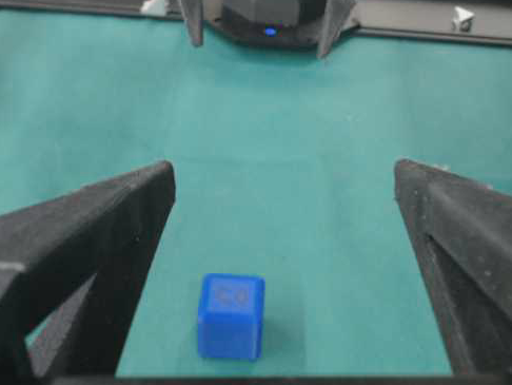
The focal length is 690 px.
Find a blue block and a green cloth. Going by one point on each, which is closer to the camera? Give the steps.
Blue block: at (232, 299), depth ≈ 41.3 cm
Green cloth: at (283, 142), depth ≈ 60.6 cm
Comparison: 41.3 < 60.6
Closer to the camera: blue block
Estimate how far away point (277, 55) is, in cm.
71.2
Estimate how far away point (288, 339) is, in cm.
45.2
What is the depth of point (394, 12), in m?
0.799
